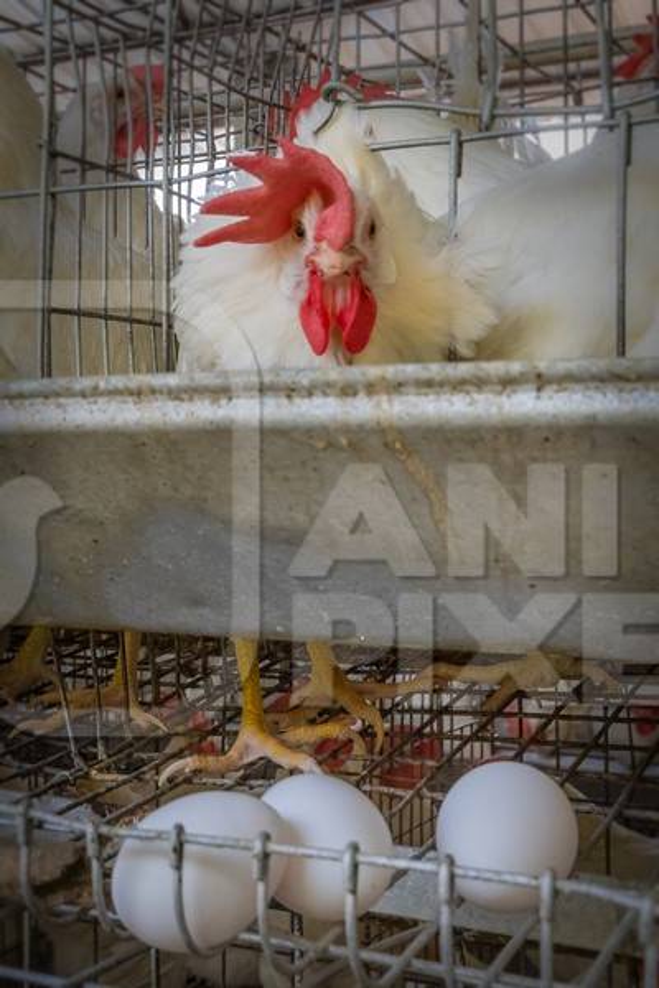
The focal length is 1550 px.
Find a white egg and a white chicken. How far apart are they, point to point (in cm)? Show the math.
White egg: pixel (200, 871), depth ≈ 46.9 cm
White chicken: pixel (313, 315), depth ≈ 62.9 cm
Offset in the image plane ≈ 18.9 cm
Depth offset = 62.9 - 46.9 = 16.0 cm
Straight-line distance = √(offset in the image plane² + depth offset²) = √(18.9² + 16.0²) = 24.8 cm
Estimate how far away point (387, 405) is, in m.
0.48
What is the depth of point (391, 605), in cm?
53.6
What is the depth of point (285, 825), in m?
0.49
